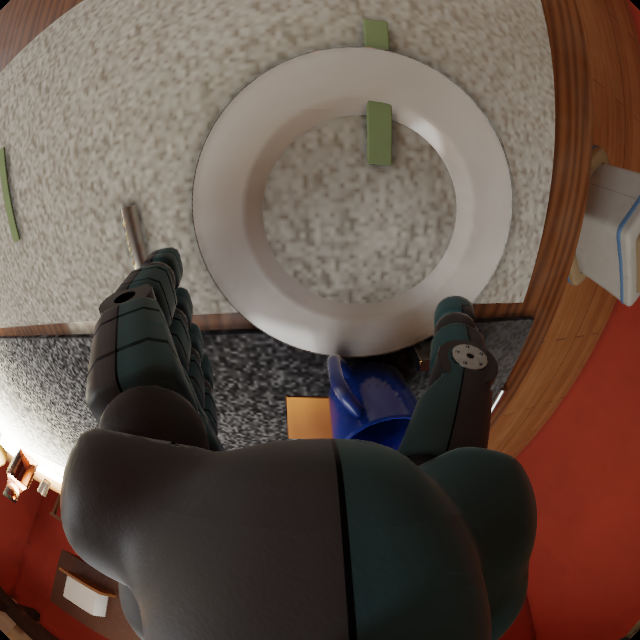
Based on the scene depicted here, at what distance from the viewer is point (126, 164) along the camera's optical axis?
151mm

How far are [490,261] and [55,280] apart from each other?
0.45 m

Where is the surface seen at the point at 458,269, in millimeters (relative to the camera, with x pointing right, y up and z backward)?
(119, 43, -207)

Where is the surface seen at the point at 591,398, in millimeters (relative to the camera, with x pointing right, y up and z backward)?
(2318, -670, -1377)

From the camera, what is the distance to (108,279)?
204 mm

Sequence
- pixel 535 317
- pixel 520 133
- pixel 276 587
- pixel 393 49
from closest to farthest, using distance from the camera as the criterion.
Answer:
pixel 276 587 < pixel 393 49 < pixel 520 133 < pixel 535 317

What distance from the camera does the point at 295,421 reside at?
1.028 ft

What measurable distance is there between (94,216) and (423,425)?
0.941 ft

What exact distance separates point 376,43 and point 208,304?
251 millimetres

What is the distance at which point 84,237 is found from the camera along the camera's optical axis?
0.18m

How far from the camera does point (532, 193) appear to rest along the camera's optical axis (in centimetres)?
17.2

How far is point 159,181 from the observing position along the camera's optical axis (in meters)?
0.16

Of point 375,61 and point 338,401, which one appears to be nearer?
point 375,61

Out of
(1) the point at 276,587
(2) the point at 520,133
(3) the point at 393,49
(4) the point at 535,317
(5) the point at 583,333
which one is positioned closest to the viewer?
(1) the point at 276,587

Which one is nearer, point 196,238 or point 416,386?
point 196,238

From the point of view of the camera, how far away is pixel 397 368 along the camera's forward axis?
0.27 m

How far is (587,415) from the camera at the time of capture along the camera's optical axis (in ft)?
4.56

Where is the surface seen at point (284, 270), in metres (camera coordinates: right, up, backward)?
(-0.028, 0.040, -0.211)

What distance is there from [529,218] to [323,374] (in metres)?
0.26

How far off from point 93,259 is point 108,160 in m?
0.10

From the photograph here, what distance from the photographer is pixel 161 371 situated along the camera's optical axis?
0.05 m

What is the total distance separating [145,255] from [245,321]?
111 millimetres

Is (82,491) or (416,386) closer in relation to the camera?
(82,491)
